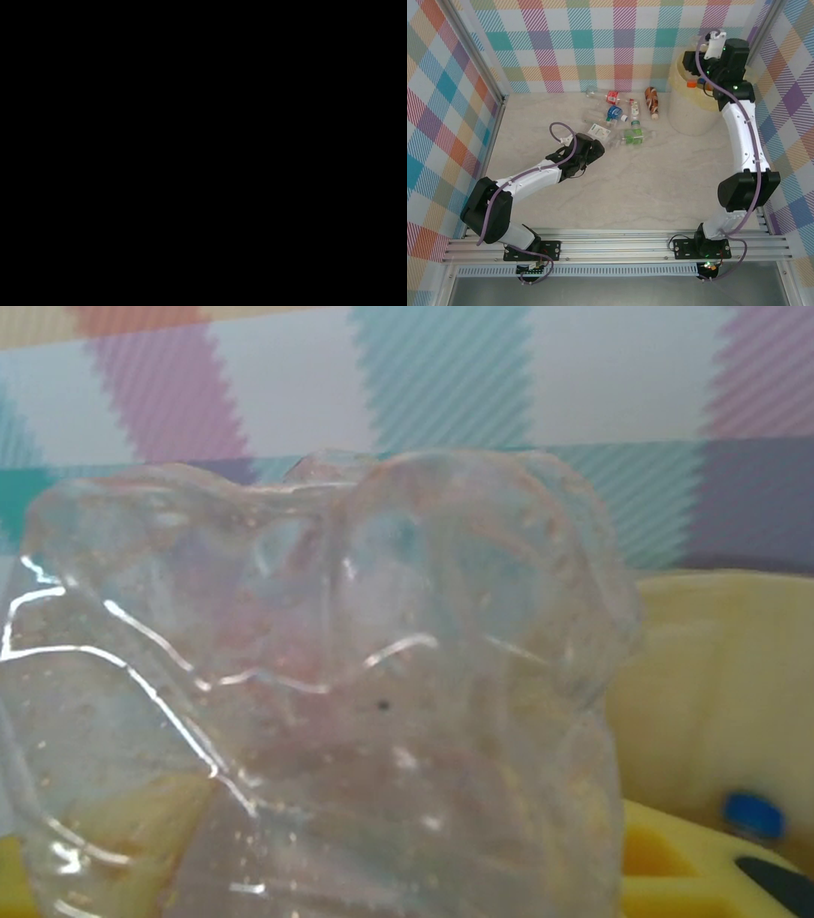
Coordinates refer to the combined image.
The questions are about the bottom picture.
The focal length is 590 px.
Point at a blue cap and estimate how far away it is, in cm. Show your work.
Pixel: (755, 815)
Edge pixels: (749, 833), (762, 797)
Apparent span = √((762 − 749)² + (833 − 797)²) = 38 px
Real span ≈ 2.2 cm
Distance = focal length × real span ÷ apparent span = 590 × 2.2 ÷ 38 = 34.2 cm
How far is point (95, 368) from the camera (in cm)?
37.3
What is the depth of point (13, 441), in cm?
43.5
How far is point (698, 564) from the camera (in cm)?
34.9
